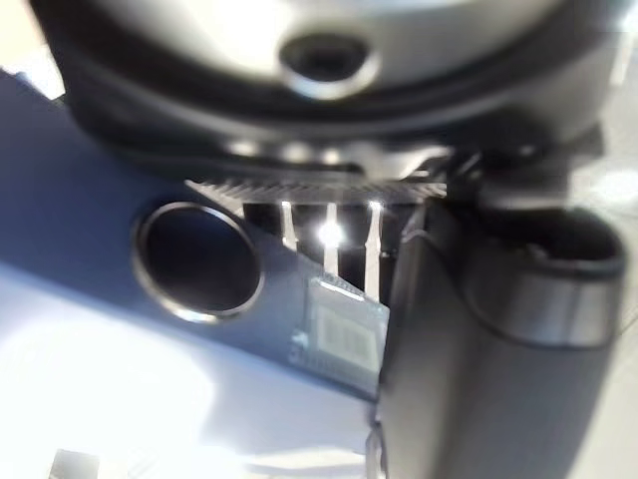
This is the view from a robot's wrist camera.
In this photo, of the small pale label seen at column 344, row 338 and the spot at pixel column 29, row 268, the more distant one is the small pale label seen at column 344, row 338.
Between the spot at pixel column 324, row 436 and the spot at pixel column 56, row 306, the more distant from the lens is the spot at pixel column 324, row 436.
The straight-line distance between the spot at pixel column 110, row 130 and the small pale label seen at column 344, row 338 is 6.5 cm.
Seen from the camera, the spot at pixel column 200, row 452 lies at a depth of 7.6 cm.
